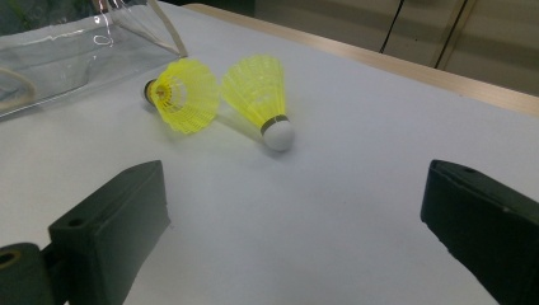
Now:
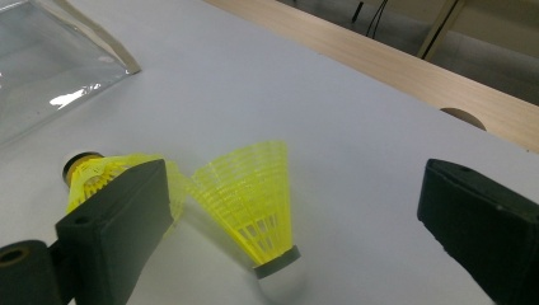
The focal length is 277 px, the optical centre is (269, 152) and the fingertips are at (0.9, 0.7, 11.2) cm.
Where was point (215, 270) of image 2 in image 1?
[236, 141]
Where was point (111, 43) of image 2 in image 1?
[172, 33]
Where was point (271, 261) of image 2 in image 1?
[269, 119]
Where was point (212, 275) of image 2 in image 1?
[234, 143]
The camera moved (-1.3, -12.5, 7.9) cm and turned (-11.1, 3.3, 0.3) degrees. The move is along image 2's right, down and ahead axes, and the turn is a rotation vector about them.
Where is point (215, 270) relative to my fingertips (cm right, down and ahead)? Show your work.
Same point in image 1: (236, 141)
Lens distortion: small
Without the rotation = (236, 141) rotated by (11.1, -3.3, -0.3) degrees = (218, 86)
Disparity in y = 86 - 270 = -184 px
Pixels from centre = 86 - 152 = -66 px
Depth = (focal length * move down - pixels from centre * move ahead) / disparity = (277 * (-12.5) - (-66) * 7.9) / (-184) = (-3462.5 - (-521.4)) / (-184) = -2941.1 / (-184) = 16.0 cm
Right of the camera = (x - centre x) * depth / focal length = (215 - 269) * 16.0 / 277 = -3.1 cm
Down from the camera = (y - centre y) * depth / focal length = (270 - 152) * 16.0 / 277 = 6.8 cm
Offset = (right, down, depth) - fingertips = (-3.1, 6.8, 16.0) - (0.9, 0.7, 11.2) = (-4.0, 6.1, 4.8) cm
Between the fingers? no
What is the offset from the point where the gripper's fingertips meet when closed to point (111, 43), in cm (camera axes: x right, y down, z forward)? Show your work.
Same point in image 1: (172, 33)
Lens distortion: small
Without the rotation = (172, 33) rotated by (11.1, -3.3, -0.3) degrees = (140, -41)
Disparity in y = -41 - 43 = -84 px
Pixels from centre = -41 - 152 = -193 px
Depth = (focal length * move down - pixels from centre * move ahead) / disparity = (277 * (-12.5) - (-193) * 7.9) / (-84) = (-3462.5 - (-1524.7)) / (-84) = -1937.8 / (-84) = 23.1 cm
Right of the camera = (x - centre x) * depth / focal length = (111 - 269) * 23.1 / 277 = -13.2 cm
Down from the camera = (y - centre y) * depth / focal length = (43 - 152) * 23.1 / 277 = -9.1 cm
Offset = (right, down, depth) - fingertips = (-13.2, -9.1, 23.1) - (0.9, 0.7, 11.2) = (-14.1, -9.8, 11.9) cm
Between the fingers? no
